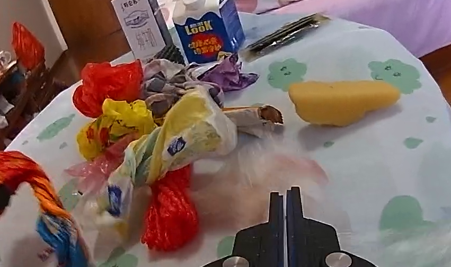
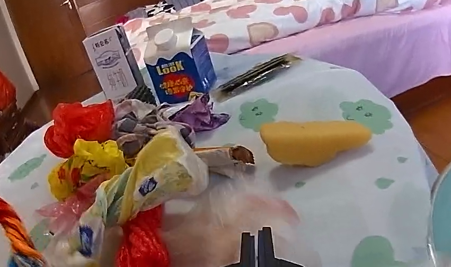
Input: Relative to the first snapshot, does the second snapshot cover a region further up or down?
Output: Up.
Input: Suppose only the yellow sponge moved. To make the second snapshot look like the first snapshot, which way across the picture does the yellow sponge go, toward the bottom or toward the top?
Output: Toward the top.
